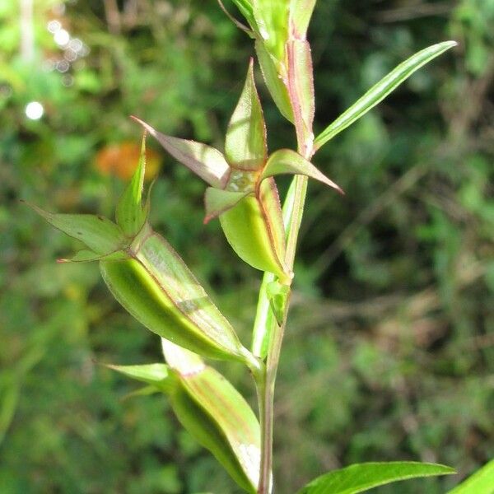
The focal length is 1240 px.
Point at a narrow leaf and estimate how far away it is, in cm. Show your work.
Pixel: (382, 90)
Opposite edges: (314, 143), (454, 41)
Size in pixels = sqrt((454 - 314)^2 + (143 - 41)^2) = 173 px
Actual size ≈ 1.7 cm
Distance = focal length * actual size / size in pixels = 1240 * 1.7 / 173 = 12.2 cm
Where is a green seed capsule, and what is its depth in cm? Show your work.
Pixel: (244, 183)
Opposite edges: (251, 61), (281, 281)
Size in pixels = sqrt((281 - 251)^2 + (281 - 61)^2) = 222 px
Actual size ≈ 2.0 cm
Distance = focal length * actual size / size in pixels = 1240 * 2.0 / 222 = 11.2 cm
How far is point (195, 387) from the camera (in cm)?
12.7
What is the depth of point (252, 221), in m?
0.113
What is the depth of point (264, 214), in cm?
11.3
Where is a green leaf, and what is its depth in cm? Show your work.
Pixel: (263, 300)
Opposite edges: (256, 355), (292, 180)
Size in pixels = sqrt((292 - 256)^2 + (355 - 180)^2) = 179 px
Actual size ≈ 1.8 cm
Distance = focal length * actual size / size in pixels = 1240 * 1.8 / 179 = 12.5 cm
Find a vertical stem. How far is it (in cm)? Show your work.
Pixel: (279, 333)
Opposite edges: (259, 493), (299, 142)
Size in pixels = sqrt((299 - 259)^2 + (493 - 142)^2) = 353 px
Actual size ≈ 3.4 cm
Distance = focal length * actual size / size in pixels = 1240 * 3.4 / 353 = 11.9 cm
